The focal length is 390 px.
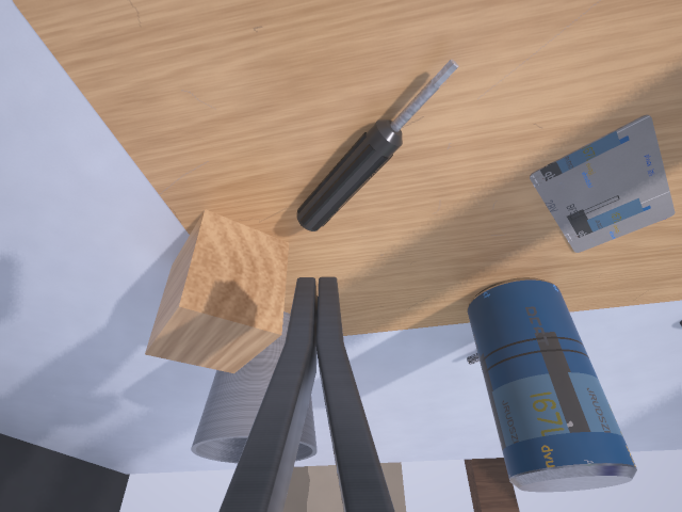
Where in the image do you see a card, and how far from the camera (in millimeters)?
(607, 186), 206 millimeters

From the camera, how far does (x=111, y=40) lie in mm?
145

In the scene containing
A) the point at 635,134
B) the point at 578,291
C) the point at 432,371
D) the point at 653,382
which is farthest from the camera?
the point at 653,382

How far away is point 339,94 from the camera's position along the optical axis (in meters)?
0.164

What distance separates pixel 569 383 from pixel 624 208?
10.3cm

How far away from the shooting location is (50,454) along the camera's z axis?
63.6 centimetres

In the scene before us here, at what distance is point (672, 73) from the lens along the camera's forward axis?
0.159 metres

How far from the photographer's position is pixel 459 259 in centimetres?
25.6

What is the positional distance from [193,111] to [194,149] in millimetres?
21

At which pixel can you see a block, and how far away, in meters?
(222, 297), 0.192 meters

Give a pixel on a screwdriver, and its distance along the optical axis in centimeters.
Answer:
[363, 160], 17.2 centimeters

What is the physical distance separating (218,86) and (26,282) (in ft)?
0.701

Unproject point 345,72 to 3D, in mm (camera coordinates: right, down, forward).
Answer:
(2, -73, 156)

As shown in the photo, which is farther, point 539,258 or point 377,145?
point 539,258

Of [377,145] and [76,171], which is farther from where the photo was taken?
[76,171]

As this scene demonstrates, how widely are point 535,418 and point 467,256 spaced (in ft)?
0.330

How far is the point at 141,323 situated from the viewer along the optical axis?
0.315 m

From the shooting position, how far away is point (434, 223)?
228 mm

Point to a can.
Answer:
[545,392]

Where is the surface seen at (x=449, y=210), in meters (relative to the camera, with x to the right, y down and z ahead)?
(0.061, -0.025, 0.220)

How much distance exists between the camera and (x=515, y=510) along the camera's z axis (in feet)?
3.848
